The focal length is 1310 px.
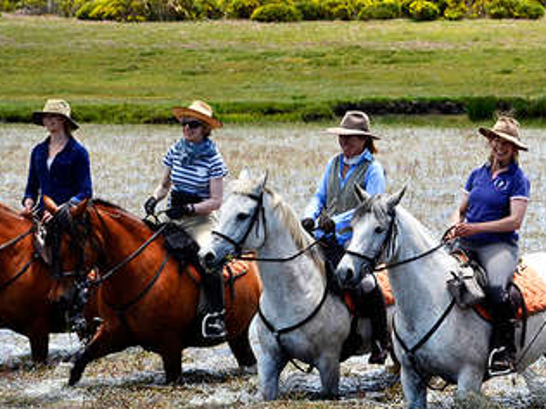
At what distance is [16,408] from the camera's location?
36.2 ft

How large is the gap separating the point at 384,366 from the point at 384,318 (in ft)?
5.79

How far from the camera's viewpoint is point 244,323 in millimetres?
12227

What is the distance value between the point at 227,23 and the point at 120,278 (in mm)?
63442

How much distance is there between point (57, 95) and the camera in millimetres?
50958

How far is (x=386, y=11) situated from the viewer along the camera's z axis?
75.2m

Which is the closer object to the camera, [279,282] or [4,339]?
[279,282]

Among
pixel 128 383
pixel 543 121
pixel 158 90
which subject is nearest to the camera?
pixel 128 383

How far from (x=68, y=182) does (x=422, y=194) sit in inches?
537

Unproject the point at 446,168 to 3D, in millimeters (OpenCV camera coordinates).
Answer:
(3907, -817, 29363)

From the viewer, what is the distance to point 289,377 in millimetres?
12515

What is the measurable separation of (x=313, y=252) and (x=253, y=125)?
31.7m

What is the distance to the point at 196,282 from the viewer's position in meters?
11.8

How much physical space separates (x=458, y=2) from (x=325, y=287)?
6736cm

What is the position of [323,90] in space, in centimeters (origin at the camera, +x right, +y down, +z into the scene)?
(197, -441, 5068)

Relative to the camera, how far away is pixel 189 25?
72.9 metres

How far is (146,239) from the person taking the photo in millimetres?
11701

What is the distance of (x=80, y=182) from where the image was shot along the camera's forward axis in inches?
485

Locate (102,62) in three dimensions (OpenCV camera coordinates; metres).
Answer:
(-7.76, -6.48, 60.33)

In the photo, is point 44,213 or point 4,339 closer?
point 44,213

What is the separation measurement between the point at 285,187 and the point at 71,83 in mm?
30083

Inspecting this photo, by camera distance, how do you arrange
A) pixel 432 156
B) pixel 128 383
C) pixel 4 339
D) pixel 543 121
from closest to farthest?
pixel 128 383, pixel 4 339, pixel 432 156, pixel 543 121

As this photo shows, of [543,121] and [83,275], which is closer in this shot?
[83,275]
